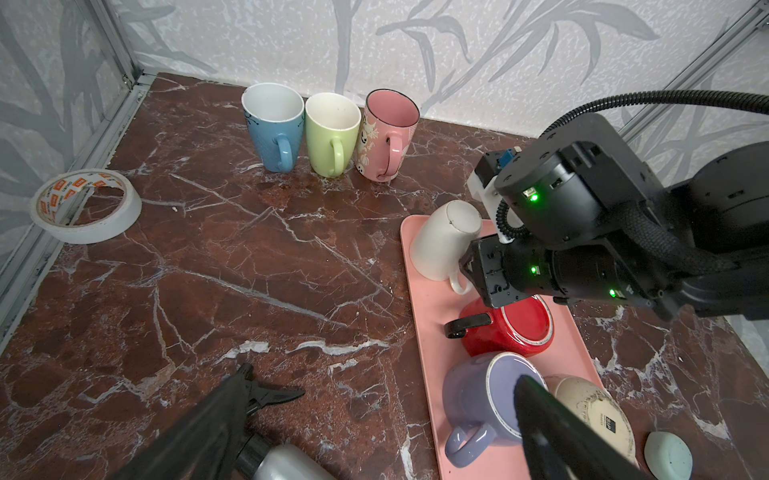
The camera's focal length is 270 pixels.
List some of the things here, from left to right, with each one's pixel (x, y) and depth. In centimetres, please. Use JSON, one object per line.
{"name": "silver bottle", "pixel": [258, 459], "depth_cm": 23.7}
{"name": "blue mug", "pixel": [274, 113], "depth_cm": 42.2}
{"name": "light green mug", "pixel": [333, 120], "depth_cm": 44.9}
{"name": "pink mug", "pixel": [390, 119], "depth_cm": 45.8}
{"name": "pink tray", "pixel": [434, 304], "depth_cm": 39.6}
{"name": "white mug", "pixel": [436, 251], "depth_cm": 36.0}
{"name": "purple mug", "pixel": [478, 392], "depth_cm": 27.6}
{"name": "red mug", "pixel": [524, 327], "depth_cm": 31.5}
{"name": "beige mug", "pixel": [590, 403], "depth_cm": 28.3}

